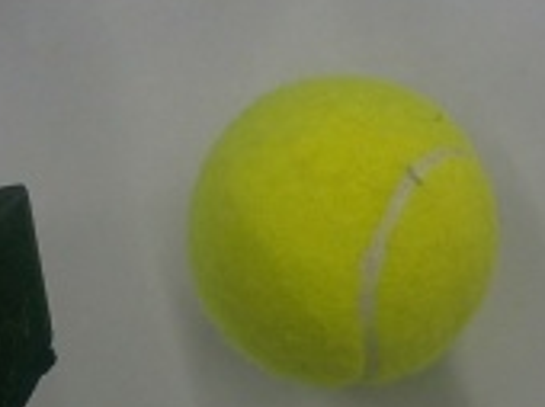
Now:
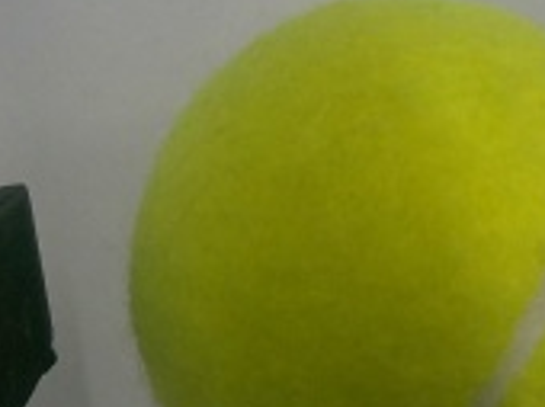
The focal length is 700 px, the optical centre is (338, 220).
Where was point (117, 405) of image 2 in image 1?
[152, 372]
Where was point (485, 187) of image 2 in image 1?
[371, 138]
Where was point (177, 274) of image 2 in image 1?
[219, 200]
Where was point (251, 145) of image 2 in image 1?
[257, 133]
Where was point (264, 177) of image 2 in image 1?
[264, 144]
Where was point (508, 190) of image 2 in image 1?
[382, 139]
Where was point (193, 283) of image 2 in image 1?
[228, 201]
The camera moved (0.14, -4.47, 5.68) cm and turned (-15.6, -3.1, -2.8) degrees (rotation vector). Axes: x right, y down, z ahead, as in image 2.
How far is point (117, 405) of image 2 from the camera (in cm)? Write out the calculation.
Same point in image 1: (152, 372)
Lens distortion: small
Corrected for the turn = (152, 372) rotated by (15.6, 3.1, 2.8) degrees = (193, 170)
Shift in y = 170 − 405 = -235 px
Pixels from centre = 170 − 220 = -50 px
Depth = (focal length × move down − pixels from centre × move ahead) ÷ shift = (700 × (-4.47) − (-50) × 5.68) ÷ (-235) = (-3129 − (-284)) ÷ (-235) = -2845 ÷ (-235) = 12.1 cm
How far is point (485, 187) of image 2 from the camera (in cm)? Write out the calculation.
Same point in image 1: (371, 138)
Lens distortion: small
Corrected for the turn = (371, 138) rotated by (15.6, 3.1, 2.8) degrees = (422, -65)
Shift in y = -65 − 187 = -252 px
Pixels from centre = -65 − 220 = -285 px
Depth = (focal length × move down − pixels from centre × move ahead) ÷ shift = (700 × (-4.47) − (-285) × 5.68) ÷ (-252) = (-3129 − (-1618.8)) ÷ (-252) = -1510.2 ÷ (-252) = 6.0 cm
